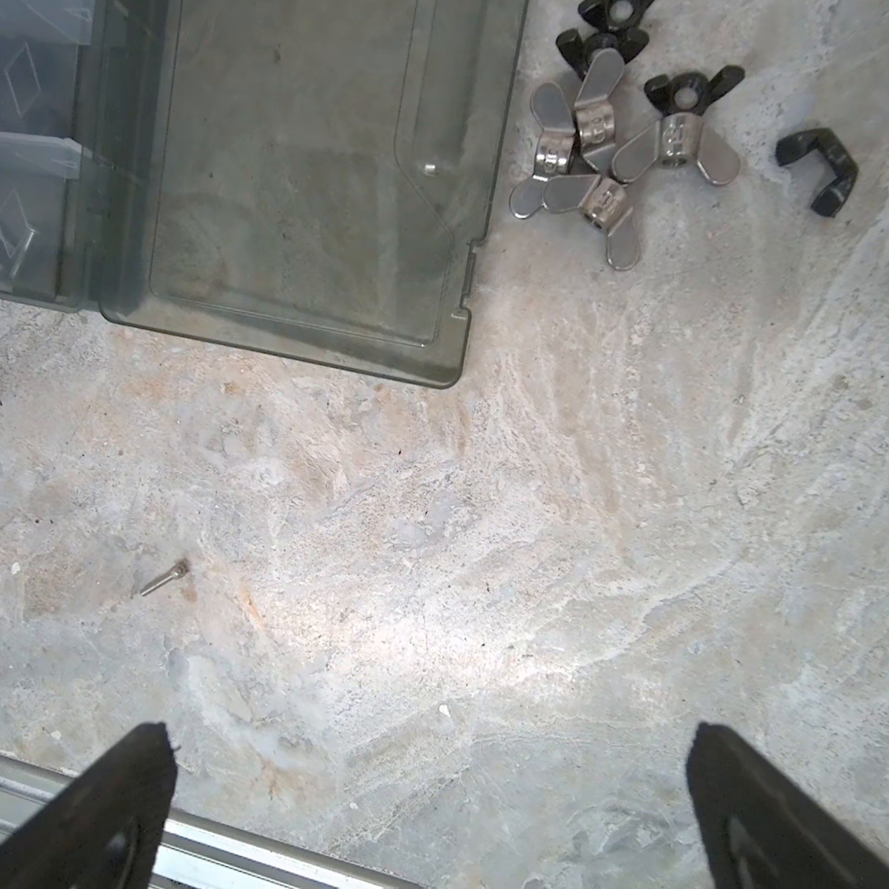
Query: What do the fingertips have to move, sideways, up/down and forward/back, to reach the lid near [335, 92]?
[1] 4.7 centimetres to the right / 11.9 centimetres down / 27.9 centimetres forward [2] 4.7 centimetres to the left / 11.9 centimetres up / 27.9 centimetres forward [3] 4.7 centimetres to the right / 11.9 centimetres up / 27.9 centimetres forward [4] 4.7 centimetres to the left / 11.9 centimetres down / 27.9 centimetres forward
Result: 2
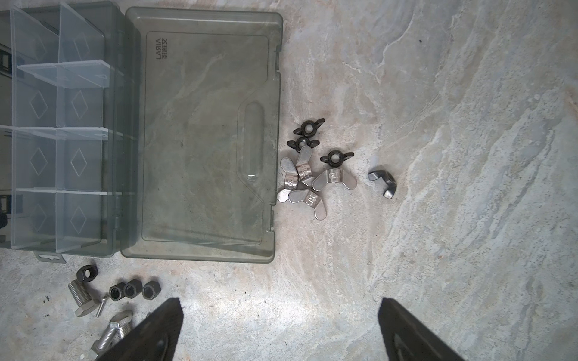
Query: What do the fingertips have to move, sideways, up/down and forward/back, to reach the lid near [201, 58]?
[1] 10.4 centimetres to the left / 11.8 centimetres down / 27.2 centimetres forward [2] 10.4 centimetres to the right / 11.8 centimetres up / 27.2 centimetres forward [3] 10.4 centimetres to the right / 11.8 centimetres down / 27.2 centimetres forward [4] 10.4 centimetres to the left / 11.8 centimetres up / 27.2 centimetres forward
Result: 4
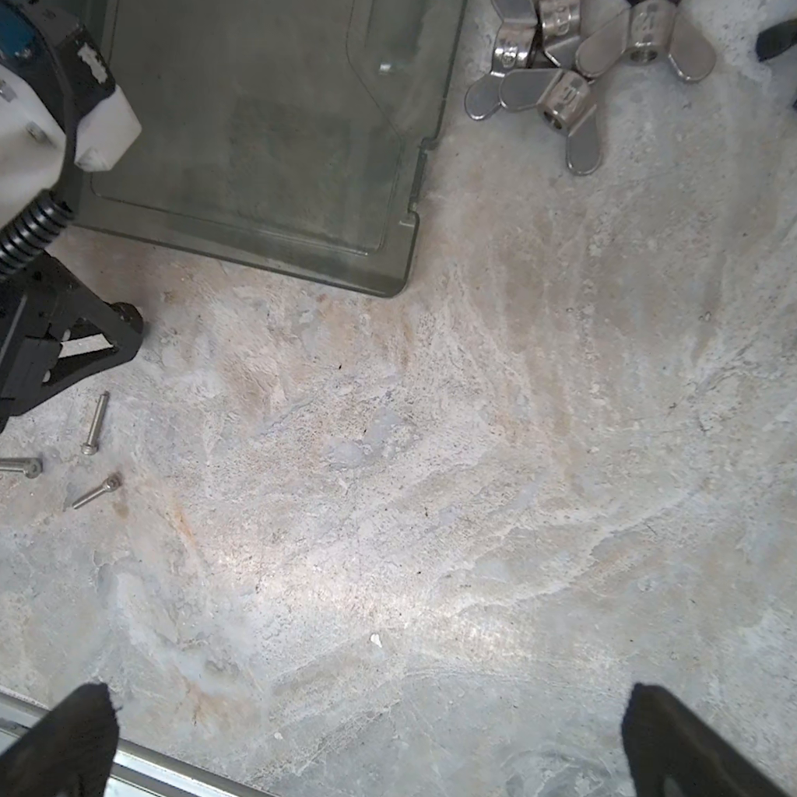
Query: What do the fingertips have to move, sideways, up/down and forward/back, to reach the lid near [279, 28]?
[1] 4.3 centimetres to the left / 13.2 centimetres up / 27.2 centimetres forward [2] 4.3 centimetres to the left / 13.2 centimetres down / 27.2 centimetres forward [3] 4.3 centimetres to the right / 13.2 centimetres down / 27.2 centimetres forward [4] 4.3 centimetres to the right / 13.2 centimetres up / 27.2 centimetres forward
Result: 1
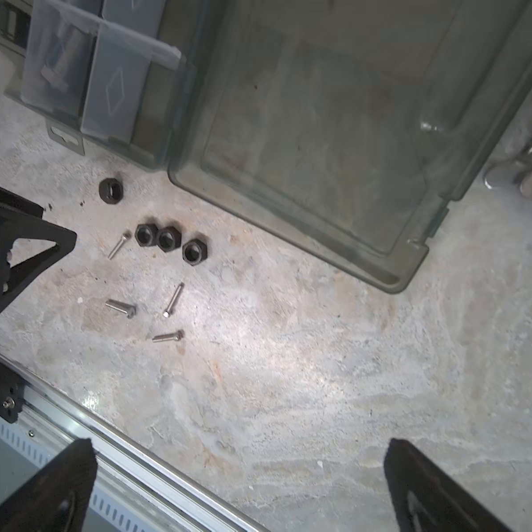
Query: What do the fingertips have to move, sideways, up/down and forward/back, to reach the lid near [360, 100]?
[1] 9.2 centimetres to the left / 10.1 centimetres down / 18.8 centimetres forward [2] 9.2 centimetres to the right / 10.1 centimetres up / 18.8 centimetres forward [3] 9.2 centimetres to the right / 10.1 centimetres down / 18.8 centimetres forward [4] 9.2 centimetres to the left / 10.1 centimetres up / 18.8 centimetres forward
Result: 2
